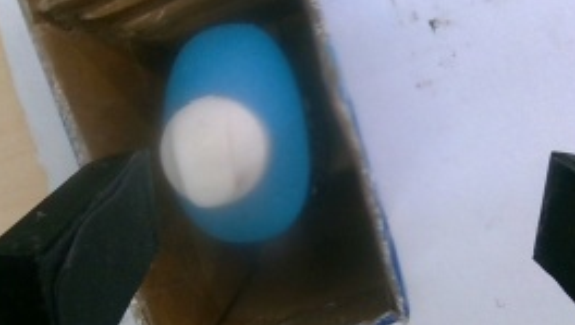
For my depth test, please say which of the cardboard box and the white cap is the farther object.
the cardboard box
Give me the width of the white cap, please.
about 0.031 m
